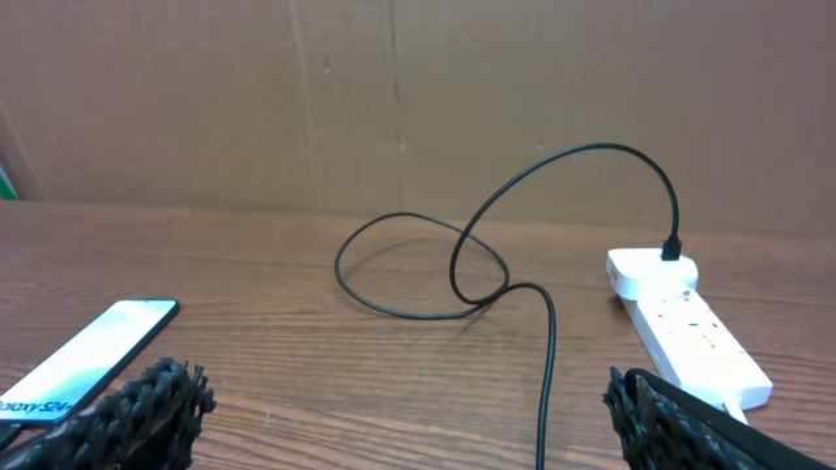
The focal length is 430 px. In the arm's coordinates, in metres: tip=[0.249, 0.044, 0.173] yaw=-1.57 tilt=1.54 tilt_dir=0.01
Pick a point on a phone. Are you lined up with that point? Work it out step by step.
Phone: pixel (71, 377)
Where the gripper would land if it went straight down: below the image
Offset right in the image ~ -0.300 m
Offset up in the image ~ 0.191 m
Image right, in the arm's axes = (cos(yaw), sin(yaw)) = (cos(-1.57), sin(-1.57)) = (0.001, -1.000)
Image up, in the arm's axes = (-sin(yaw), cos(yaw)) = (1.000, 0.001)
Move = offset right * image right + offset up * image up = -0.300 * (0.001, -1.000) + 0.191 * (1.000, 0.001) = (0.191, 0.300) m
Target = tip + move = (0.249, 0.044) + (0.191, 0.300) = (0.440, 0.344) m
Distance to move = sqrt(0.191**2 + 0.300**2) = 0.356 m
Lined up (within 0.02 m)? 0.356 >= 0.02, so no
